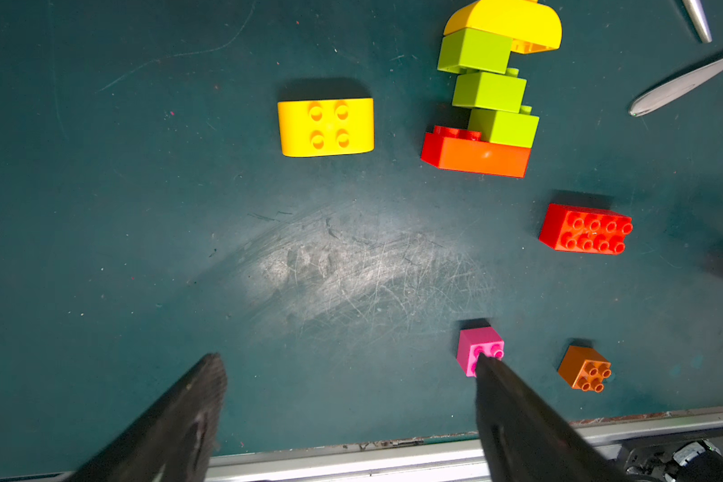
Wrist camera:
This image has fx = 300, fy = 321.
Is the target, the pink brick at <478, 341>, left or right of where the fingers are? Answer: right
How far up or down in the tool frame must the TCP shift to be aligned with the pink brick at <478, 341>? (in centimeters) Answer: down by 13.0 cm
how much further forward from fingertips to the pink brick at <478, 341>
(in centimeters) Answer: 12.1 cm
